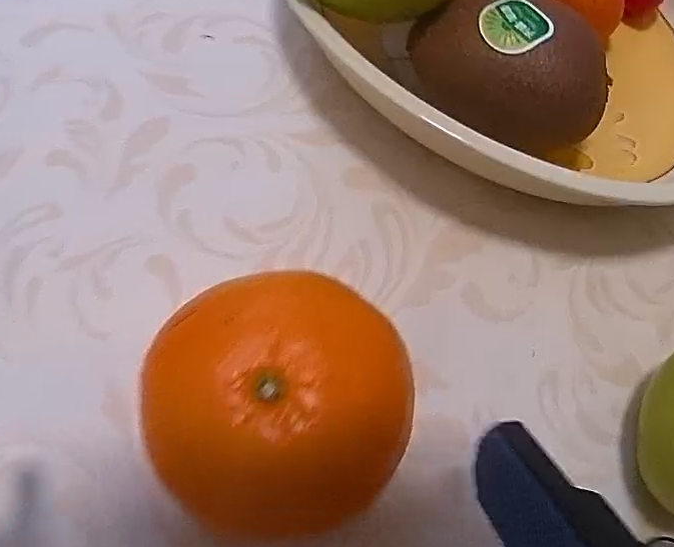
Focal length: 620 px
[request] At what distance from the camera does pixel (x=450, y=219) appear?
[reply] Depth: 18.5 cm.
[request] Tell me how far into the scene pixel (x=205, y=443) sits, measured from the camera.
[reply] Maybe 10.9 cm.
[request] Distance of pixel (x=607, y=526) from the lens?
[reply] Pixel (x=607, y=526) sits about 8.1 cm away.
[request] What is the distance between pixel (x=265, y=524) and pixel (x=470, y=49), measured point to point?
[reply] 13.2 cm
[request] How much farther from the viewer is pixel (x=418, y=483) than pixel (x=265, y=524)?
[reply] 3.7 cm more distance.
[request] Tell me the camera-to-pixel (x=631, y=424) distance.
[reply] Roughly 16.5 cm from the viewpoint.
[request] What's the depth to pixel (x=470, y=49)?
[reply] Maybe 16.3 cm.
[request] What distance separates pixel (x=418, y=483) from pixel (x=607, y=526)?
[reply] About 7.4 cm apart.
